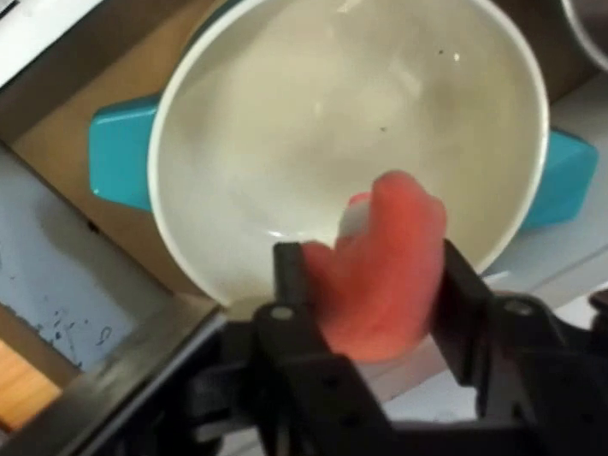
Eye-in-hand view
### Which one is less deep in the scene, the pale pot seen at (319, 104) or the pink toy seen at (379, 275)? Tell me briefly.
That's the pink toy.

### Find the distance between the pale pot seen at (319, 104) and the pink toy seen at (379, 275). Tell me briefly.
It's about 8.4 cm.

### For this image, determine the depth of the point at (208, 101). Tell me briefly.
Somewhere near 20.6 cm.

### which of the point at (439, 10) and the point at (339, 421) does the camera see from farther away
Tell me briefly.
I think the point at (439, 10).

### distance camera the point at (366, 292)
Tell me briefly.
Looks like 15.5 cm.

